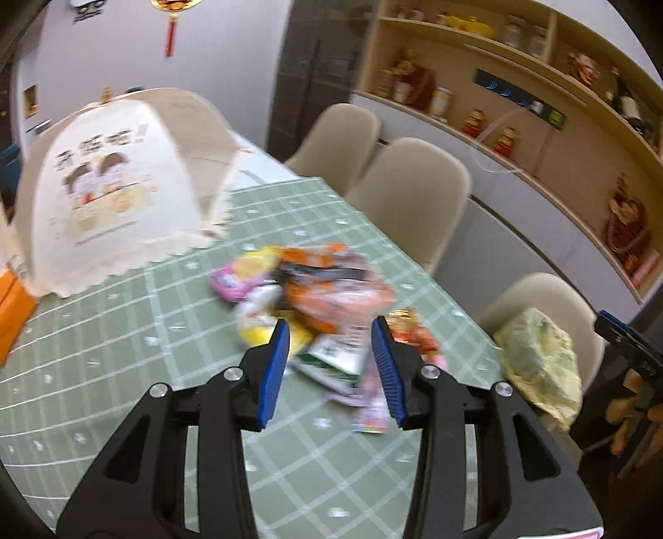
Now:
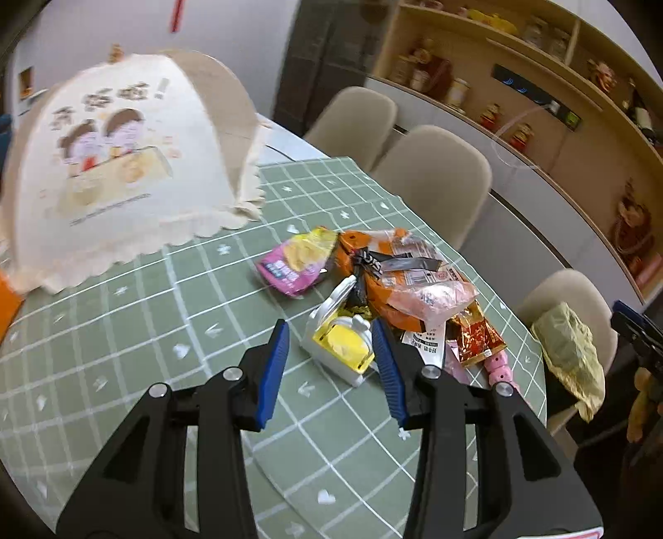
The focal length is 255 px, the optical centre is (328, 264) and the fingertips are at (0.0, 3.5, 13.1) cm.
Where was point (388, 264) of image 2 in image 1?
[317, 275]
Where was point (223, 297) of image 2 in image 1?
[189, 303]
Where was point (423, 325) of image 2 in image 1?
[333, 328]
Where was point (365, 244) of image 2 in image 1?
[304, 259]
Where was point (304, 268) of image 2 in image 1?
[251, 279]
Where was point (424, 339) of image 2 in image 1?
[345, 341]
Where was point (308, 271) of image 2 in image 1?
[254, 281]
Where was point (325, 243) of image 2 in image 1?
[273, 258]
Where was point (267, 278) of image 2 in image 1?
[218, 288]
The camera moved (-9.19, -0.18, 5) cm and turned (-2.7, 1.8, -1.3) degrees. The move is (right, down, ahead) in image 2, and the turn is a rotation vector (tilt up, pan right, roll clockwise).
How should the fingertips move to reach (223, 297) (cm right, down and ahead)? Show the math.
Match in image 1: (189, 303)
Lens distortion: too large to triangulate
Depth by eye ≈ 25.4 cm
Right of the camera ≈ -11.3 cm
Down from the camera ≈ 3.5 cm
Offset = (right, down, depth) - fingertips = (-11.3, 3.5, 25.4) - (0.0, 3.5, 13.1) = (-11.3, 0.0, 12.3) cm
If I closed now, would that point be between the fingertips? no
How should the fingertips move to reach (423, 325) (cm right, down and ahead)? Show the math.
Match in image 1: (333, 328)
Lens distortion: too large to triangulate
Depth by eye ≈ 22.8 cm
Right of the camera ≈ 9.1 cm
Down from the camera ≈ 5.9 cm
Offset = (right, down, depth) - fingertips = (9.1, 5.9, 22.8) - (0.0, 3.5, 13.1) = (9.1, 2.4, 9.7) cm
If I closed now, would that point be between the fingertips? no
